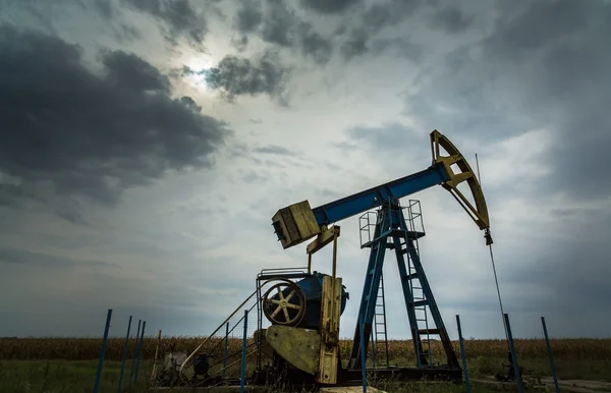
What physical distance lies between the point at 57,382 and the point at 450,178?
429 inches

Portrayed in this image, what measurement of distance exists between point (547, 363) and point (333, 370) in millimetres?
13757

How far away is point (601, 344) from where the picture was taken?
25.1m

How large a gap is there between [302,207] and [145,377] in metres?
5.66

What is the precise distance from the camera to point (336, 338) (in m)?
7.30

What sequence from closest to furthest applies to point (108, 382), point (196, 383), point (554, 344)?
point (196, 383) → point (108, 382) → point (554, 344)

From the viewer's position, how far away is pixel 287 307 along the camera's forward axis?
25.7ft

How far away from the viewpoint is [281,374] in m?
7.41

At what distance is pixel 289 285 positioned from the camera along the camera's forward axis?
8.04 m

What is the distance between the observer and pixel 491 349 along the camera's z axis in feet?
71.1

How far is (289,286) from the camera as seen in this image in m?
8.05

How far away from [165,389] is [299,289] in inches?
123

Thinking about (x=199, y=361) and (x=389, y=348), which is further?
(x=389, y=348)

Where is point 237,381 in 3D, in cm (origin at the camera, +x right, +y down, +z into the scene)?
(-141, 385, 789)

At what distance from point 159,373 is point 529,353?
69.2 feet

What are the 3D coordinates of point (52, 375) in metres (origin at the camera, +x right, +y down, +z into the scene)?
(-6.26, 4.42, 9.35)

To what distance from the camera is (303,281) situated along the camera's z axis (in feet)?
27.7

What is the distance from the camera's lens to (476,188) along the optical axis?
11492mm

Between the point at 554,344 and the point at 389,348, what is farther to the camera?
the point at 554,344

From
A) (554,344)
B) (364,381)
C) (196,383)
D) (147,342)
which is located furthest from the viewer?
(554,344)

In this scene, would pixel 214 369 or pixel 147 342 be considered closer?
pixel 214 369

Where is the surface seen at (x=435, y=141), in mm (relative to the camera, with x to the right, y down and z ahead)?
(3824, -1634, 11141)

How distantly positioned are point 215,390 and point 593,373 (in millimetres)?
13366
